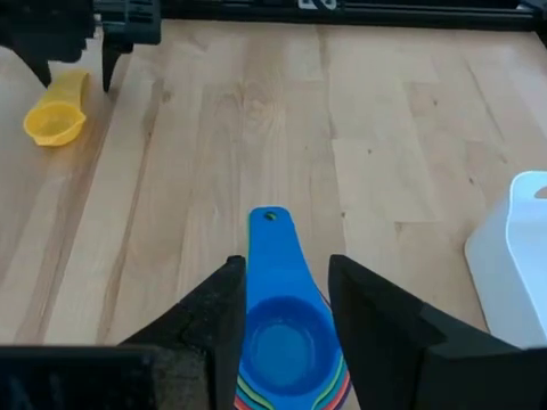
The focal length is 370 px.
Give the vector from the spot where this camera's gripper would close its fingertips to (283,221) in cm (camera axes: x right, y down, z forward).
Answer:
(0.3, -0.6, 18.0)

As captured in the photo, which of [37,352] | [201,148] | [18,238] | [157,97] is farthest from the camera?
[157,97]

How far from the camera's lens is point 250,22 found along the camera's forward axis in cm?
49.1

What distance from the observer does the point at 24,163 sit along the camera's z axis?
340mm

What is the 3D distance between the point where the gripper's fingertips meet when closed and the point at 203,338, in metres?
0.053

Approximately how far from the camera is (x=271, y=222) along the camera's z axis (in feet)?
0.949

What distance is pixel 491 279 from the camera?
0.932 ft

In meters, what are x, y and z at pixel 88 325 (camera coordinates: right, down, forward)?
(-0.139, 0.090, 0.267)

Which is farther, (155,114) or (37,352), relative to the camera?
(155,114)

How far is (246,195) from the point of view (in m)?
0.341

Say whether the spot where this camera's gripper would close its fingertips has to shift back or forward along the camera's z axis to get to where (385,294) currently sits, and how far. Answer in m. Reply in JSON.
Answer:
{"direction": "back", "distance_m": 0.031}

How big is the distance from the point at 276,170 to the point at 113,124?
0.178 metres

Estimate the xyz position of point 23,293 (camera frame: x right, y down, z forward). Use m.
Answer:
(-0.196, 0.069, 0.274)

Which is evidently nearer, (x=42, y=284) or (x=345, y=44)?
(x=42, y=284)

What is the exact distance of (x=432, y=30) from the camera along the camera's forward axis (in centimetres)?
50.6

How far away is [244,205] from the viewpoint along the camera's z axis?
33.4 cm

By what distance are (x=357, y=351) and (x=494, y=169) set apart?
36.5cm

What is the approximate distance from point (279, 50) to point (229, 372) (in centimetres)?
44.9

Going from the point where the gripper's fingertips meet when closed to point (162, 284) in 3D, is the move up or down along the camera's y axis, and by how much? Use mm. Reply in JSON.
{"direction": "down", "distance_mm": 44}

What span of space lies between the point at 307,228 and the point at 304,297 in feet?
0.359

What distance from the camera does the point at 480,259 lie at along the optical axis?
30.0 centimetres

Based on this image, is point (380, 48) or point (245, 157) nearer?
point (245, 157)

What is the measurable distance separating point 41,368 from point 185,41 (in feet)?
1.601

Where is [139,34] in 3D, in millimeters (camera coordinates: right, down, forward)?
(-125, -158, 334)

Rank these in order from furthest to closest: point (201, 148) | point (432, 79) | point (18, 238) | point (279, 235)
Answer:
point (432, 79)
point (201, 148)
point (18, 238)
point (279, 235)

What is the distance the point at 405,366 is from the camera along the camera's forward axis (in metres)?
0.064

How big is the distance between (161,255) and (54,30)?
206 millimetres
